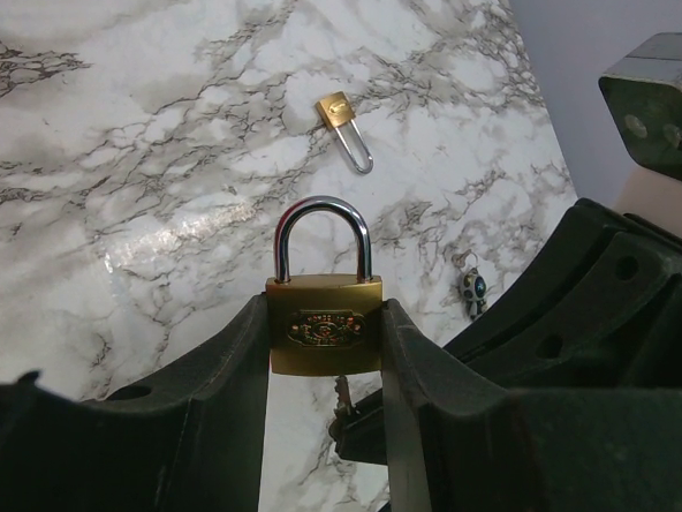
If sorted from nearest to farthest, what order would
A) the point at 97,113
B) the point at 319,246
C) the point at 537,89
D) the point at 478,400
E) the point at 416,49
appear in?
the point at 478,400 < the point at 97,113 < the point at 319,246 < the point at 416,49 < the point at 537,89

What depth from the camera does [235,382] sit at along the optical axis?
91mm

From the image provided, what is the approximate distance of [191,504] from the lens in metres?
0.070

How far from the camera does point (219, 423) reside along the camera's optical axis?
3.17 inches

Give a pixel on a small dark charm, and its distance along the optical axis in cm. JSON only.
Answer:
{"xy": [474, 293], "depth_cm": 43.5}

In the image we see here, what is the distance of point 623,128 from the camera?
0.520ft

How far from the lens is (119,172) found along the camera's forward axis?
0.939 feet

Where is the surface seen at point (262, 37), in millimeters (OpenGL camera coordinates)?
(-64, 178, -365)

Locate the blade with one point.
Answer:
(342,397)

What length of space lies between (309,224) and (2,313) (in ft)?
0.672

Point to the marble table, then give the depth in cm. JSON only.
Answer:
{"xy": [150, 122], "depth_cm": 30.3}

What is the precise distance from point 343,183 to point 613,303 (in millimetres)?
280

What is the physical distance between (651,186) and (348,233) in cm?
24.8

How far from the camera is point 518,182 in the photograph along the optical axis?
54.7 cm

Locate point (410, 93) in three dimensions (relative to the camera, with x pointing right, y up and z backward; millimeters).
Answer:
(71, 166, -459)

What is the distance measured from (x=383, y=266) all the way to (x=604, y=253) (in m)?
0.263

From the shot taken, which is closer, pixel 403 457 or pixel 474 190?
pixel 403 457

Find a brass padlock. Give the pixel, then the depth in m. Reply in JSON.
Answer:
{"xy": [324, 330], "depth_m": 0.142}

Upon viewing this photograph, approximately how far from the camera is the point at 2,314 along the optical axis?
0.241 m

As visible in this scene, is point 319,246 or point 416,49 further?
point 416,49

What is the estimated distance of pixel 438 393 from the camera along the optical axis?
0.074 meters
